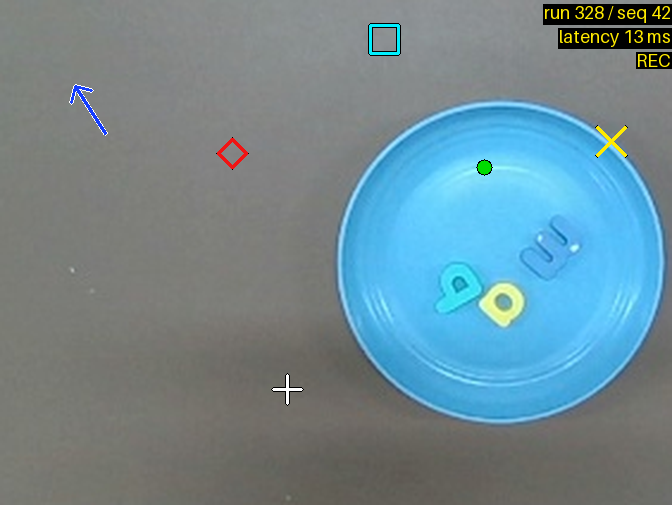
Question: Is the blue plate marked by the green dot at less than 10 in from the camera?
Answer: Nope

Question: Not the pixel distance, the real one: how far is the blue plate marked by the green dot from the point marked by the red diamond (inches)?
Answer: About 6.2 in apart.

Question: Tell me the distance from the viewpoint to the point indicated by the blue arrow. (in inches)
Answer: I'd estimate 23.3 in.

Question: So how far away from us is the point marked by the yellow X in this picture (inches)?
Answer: Estimated at 22.0 in.

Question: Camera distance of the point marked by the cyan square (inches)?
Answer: Its depth is about 22.3 in.

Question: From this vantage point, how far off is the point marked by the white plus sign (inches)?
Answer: 23.7 in from the camera.

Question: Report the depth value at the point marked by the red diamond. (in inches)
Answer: The point marked by the red diamond sits about 23.1 in away.

